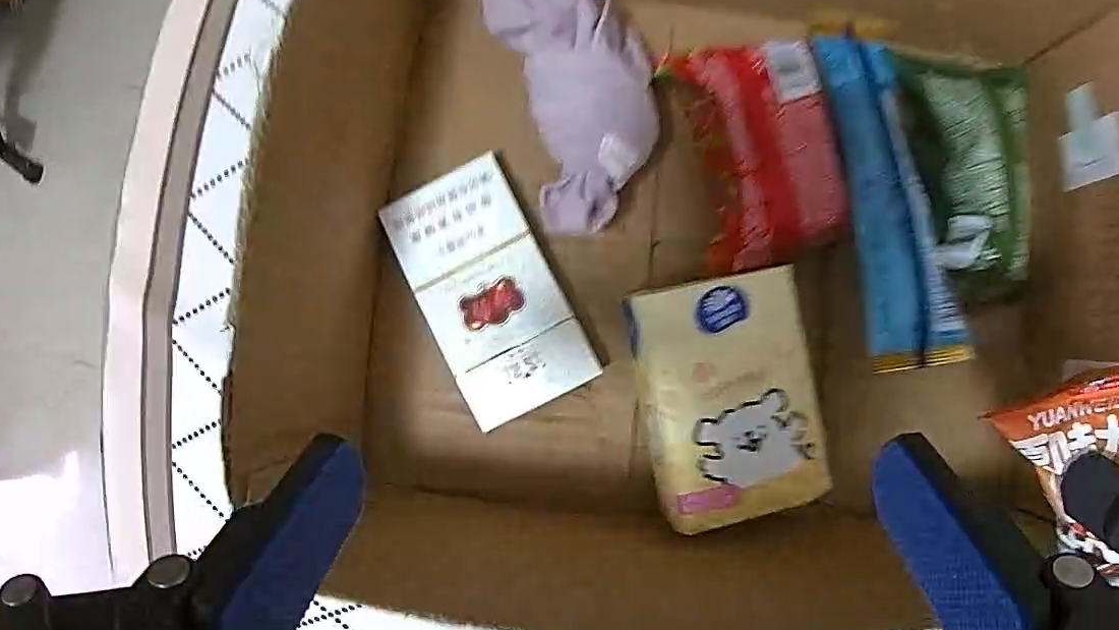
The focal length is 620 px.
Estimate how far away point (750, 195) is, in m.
0.248
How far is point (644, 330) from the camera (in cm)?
22.9
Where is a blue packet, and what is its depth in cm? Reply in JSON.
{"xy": [947, 341], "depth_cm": 21.4}
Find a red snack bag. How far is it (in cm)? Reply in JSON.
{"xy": [755, 106], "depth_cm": 25.4}
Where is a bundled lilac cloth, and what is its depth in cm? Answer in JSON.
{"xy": [591, 102], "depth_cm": 23.6}
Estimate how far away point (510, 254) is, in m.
0.257
